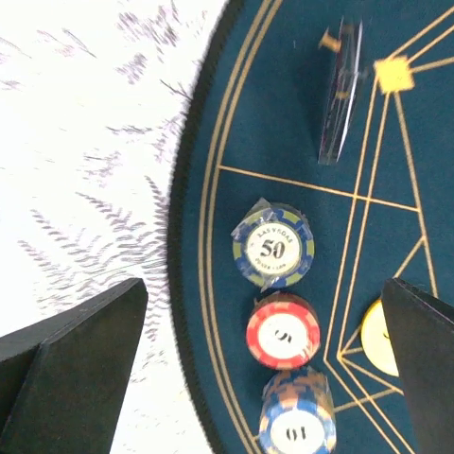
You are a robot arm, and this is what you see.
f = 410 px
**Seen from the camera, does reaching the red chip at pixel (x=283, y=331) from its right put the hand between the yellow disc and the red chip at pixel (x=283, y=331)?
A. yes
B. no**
A. yes

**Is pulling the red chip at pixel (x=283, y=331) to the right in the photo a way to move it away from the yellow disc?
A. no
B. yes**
A. no

